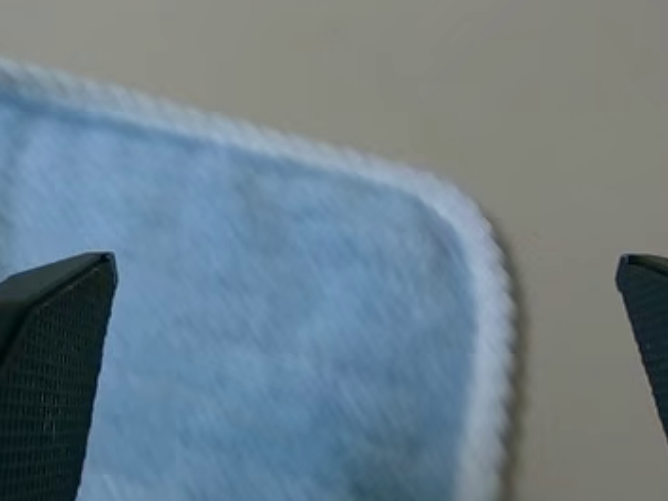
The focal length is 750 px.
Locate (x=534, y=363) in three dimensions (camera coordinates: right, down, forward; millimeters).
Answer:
(43, 25, 167)

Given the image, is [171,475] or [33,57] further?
[33,57]

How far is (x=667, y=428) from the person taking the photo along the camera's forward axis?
9.4 centimetres

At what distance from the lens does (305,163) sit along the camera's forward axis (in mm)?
182

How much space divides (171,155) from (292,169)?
0.030m

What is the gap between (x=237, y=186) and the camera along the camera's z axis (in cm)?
17.6

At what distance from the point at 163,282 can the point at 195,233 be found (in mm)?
14

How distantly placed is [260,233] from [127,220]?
1.21 inches

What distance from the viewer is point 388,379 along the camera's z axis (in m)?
0.155

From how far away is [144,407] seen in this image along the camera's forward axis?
0.147 m

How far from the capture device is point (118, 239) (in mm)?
167

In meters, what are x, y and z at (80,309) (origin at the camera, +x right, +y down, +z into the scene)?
(-0.030, 0.007, 0.087)

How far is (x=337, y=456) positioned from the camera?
0.144 m

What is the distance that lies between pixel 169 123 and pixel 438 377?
8.8 centimetres

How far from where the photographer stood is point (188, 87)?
195mm

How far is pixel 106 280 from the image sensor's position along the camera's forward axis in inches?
3.81

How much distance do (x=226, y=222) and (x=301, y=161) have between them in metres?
0.026

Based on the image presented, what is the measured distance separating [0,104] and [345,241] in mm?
93

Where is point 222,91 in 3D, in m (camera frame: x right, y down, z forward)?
(-0.030, -0.043, 0.197)
